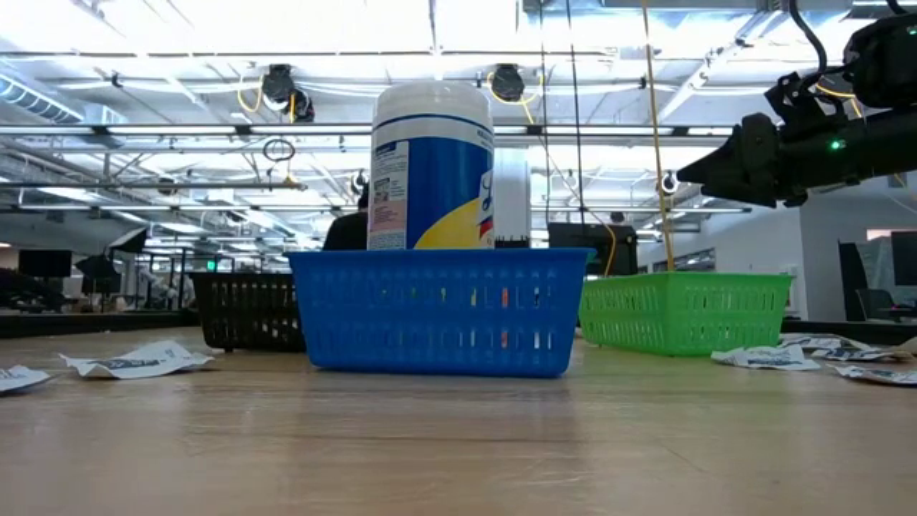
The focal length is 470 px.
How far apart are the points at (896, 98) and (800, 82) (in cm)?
7.6
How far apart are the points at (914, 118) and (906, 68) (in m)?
0.045
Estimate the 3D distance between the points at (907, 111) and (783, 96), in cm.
9.3
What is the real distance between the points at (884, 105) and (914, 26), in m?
0.066
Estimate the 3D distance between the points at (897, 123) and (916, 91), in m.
0.034
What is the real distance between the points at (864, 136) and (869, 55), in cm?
7.6
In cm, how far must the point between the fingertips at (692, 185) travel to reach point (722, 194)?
4.4
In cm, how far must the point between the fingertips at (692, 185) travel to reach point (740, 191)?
5.7
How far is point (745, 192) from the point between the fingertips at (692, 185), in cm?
6.1
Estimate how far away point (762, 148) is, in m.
0.416
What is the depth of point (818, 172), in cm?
44.6
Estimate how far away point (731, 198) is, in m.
0.552
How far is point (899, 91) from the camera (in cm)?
41.2
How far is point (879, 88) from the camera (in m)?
0.422
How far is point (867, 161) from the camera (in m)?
0.421
